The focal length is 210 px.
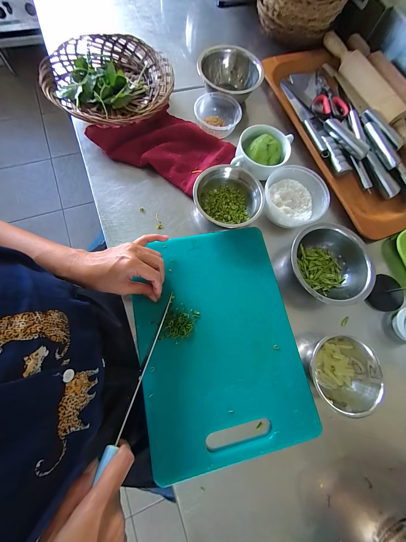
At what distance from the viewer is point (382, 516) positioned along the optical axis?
0.30 m

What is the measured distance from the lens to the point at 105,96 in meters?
0.43

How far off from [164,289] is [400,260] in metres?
0.49

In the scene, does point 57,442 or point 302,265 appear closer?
point 57,442

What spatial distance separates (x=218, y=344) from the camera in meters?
0.33

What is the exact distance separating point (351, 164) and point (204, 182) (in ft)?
1.03

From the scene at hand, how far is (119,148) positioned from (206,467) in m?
0.56

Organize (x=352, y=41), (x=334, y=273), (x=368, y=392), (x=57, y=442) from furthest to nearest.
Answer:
(x=352, y=41), (x=334, y=273), (x=368, y=392), (x=57, y=442)

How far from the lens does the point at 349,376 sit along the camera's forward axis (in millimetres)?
333

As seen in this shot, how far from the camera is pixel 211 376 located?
316 mm

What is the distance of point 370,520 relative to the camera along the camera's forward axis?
0.30 meters

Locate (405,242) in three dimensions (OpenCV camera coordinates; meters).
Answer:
(0.412, -0.057, 0.422)

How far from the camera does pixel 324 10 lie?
506 millimetres

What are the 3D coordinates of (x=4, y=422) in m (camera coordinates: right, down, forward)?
(-0.148, 0.113, 0.155)

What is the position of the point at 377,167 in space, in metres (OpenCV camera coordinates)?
(0.371, -0.218, 0.440)

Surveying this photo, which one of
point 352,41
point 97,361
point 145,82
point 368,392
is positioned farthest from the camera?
point 352,41

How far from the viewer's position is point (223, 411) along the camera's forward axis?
30.5 centimetres

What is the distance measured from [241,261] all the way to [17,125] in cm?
197.9

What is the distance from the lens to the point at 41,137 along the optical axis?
142.4cm

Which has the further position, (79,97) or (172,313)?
(79,97)

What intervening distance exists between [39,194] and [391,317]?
1.75m

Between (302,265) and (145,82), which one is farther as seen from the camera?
(145,82)

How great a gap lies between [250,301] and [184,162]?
30.6cm
